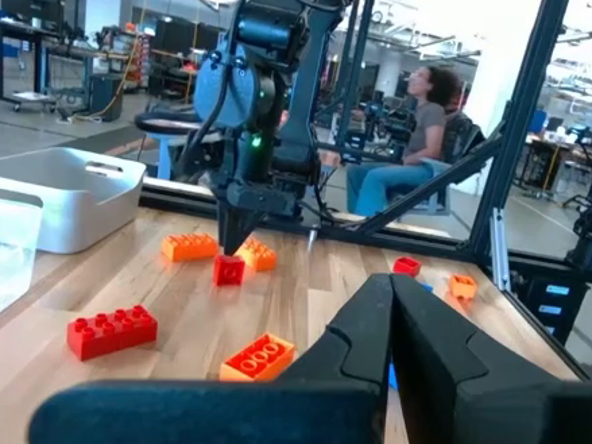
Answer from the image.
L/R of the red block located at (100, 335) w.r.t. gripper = left
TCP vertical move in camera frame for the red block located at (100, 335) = down
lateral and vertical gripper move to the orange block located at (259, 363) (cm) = left by 9.4, then down by 18.9
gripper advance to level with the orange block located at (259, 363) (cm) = 21.4
